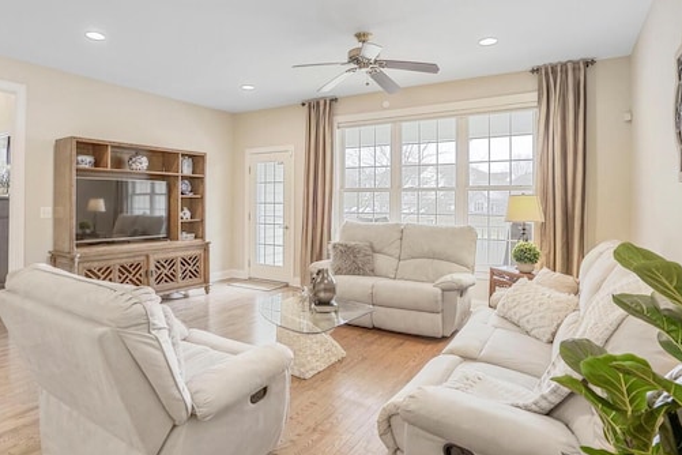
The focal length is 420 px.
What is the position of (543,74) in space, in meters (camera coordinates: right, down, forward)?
(2.14, -1.63, 4.46)

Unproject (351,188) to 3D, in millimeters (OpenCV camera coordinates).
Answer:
(146, -558, 5930)

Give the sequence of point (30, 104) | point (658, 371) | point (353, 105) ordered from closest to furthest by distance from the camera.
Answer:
point (658, 371) → point (30, 104) → point (353, 105)

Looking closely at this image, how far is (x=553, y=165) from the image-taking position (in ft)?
14.6

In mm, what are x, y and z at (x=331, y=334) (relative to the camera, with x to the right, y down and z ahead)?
(-98, 1018, 4109)

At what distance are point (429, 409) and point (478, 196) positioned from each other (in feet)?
12.9

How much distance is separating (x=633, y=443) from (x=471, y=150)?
4.60m

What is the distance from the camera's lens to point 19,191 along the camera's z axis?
14.1ft

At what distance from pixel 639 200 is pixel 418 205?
2.35m

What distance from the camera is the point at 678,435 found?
2.69ft

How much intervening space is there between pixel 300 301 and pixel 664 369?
8.72 feet

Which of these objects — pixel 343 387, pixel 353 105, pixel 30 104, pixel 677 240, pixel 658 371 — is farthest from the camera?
pixel 353 105

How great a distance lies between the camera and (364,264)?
4714 millimetres

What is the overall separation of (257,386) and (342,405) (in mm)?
1022

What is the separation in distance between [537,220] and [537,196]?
1.12 feet

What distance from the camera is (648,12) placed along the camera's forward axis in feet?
10.5

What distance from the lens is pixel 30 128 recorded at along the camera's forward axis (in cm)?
435

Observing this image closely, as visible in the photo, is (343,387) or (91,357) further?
(343,387)

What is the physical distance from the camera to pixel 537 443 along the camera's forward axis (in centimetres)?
137

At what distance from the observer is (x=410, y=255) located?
15.6ft

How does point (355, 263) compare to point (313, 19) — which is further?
point (355, 263)

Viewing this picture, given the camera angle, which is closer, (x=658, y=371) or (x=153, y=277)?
(x=658, y=371)

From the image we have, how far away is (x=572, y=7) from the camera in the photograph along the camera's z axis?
3140 millimetres
